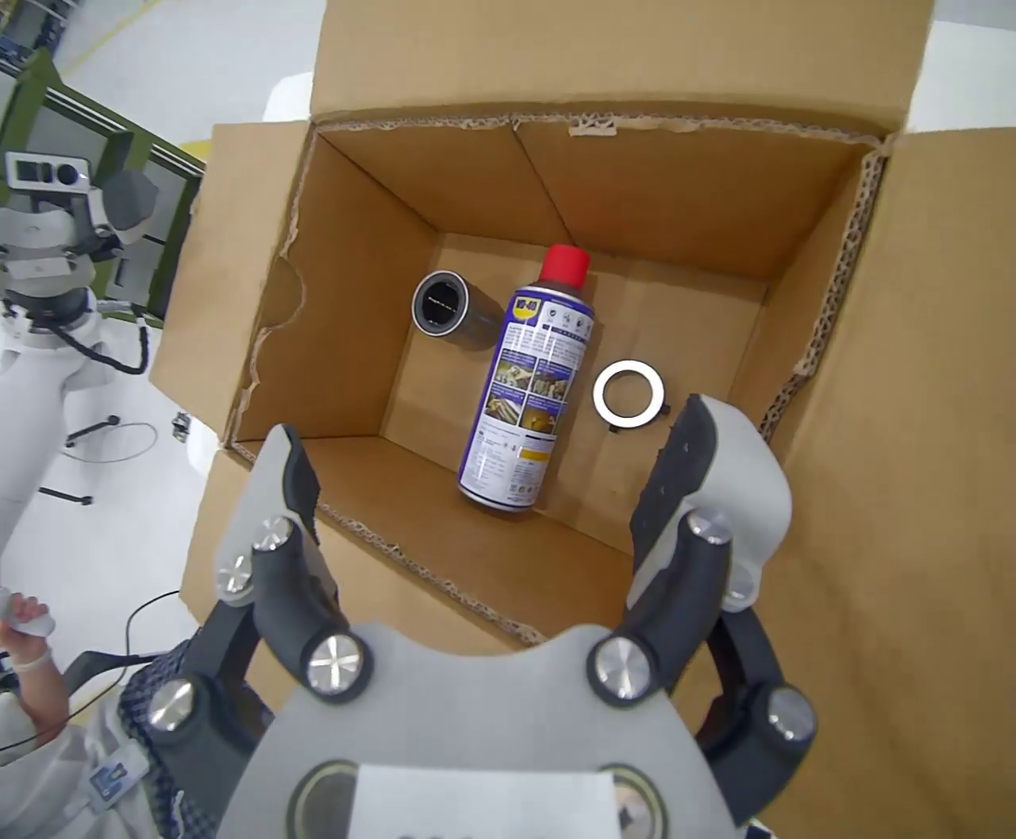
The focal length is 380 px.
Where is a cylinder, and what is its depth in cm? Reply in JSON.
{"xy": [443, 302], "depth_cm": 30.2}
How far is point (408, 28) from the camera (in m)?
0.192
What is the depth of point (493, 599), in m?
0.184
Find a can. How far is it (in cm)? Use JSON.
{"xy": [528, 373], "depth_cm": 26.7}
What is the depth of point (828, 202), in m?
0.150
